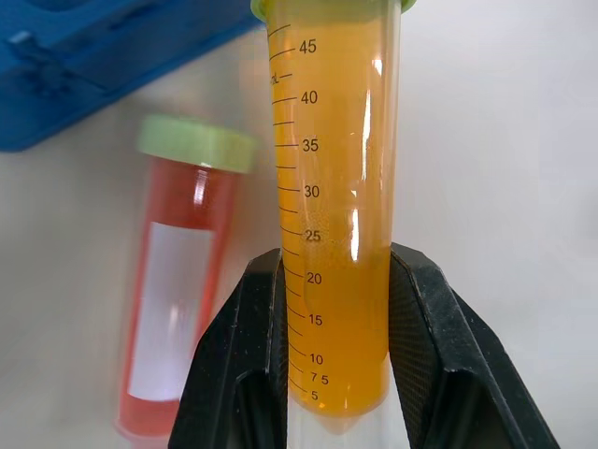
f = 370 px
The distance from the camera to the red tube @ x=178, y=282 is 11.6 cm.
In this image, the depth of the yellow tube @ x=335, y=215 is roughly 8.0 cm.
The photo places the surface at x=488, y=356 at a depth of 6.0 cm.
From the viewpoint of this photo, the surface at x=88, y=110 is 13.1 cm away.
The distance between the lens and the surface at x=363, y=189 is 7.9 cm.
The depth of the surface at x=347, y=326 is 8.4 cm.
